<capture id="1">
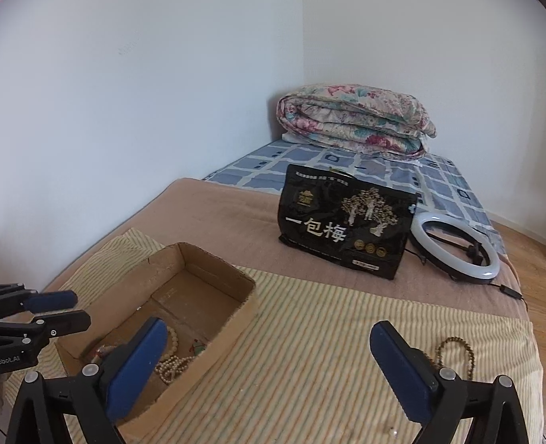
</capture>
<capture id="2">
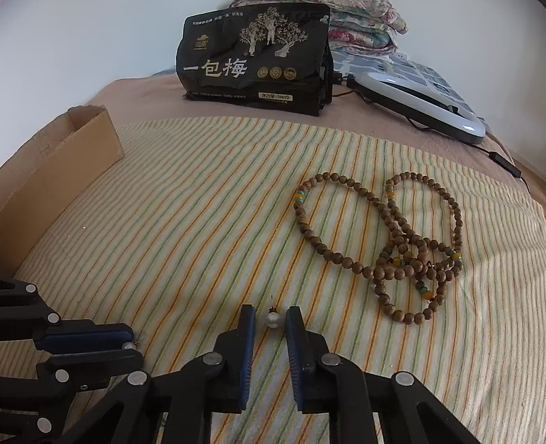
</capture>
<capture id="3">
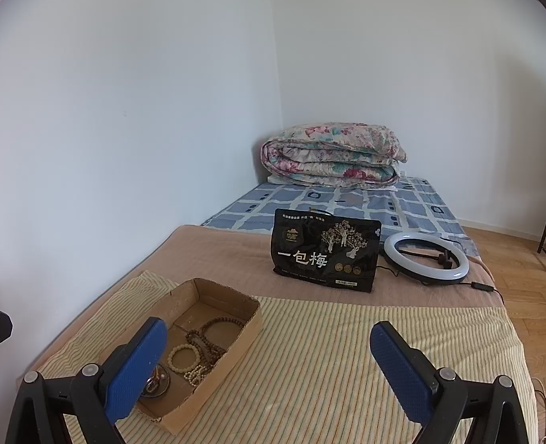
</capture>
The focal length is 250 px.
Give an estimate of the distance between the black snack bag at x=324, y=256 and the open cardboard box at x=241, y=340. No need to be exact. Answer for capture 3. 256 millimeters
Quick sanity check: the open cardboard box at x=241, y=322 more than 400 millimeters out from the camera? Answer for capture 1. no
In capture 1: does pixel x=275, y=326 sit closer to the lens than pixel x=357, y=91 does yes
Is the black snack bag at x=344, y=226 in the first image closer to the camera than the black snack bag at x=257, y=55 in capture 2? no
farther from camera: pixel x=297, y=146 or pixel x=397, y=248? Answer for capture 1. pixel x=297, y=146
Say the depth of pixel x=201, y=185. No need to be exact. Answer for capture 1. 682 millimeters
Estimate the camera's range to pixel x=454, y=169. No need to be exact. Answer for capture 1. 1047 millimeters
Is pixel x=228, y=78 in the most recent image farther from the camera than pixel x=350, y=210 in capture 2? yes
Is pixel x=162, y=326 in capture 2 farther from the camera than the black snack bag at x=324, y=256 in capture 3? no
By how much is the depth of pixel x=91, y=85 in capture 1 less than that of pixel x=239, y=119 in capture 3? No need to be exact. 745 millimeters
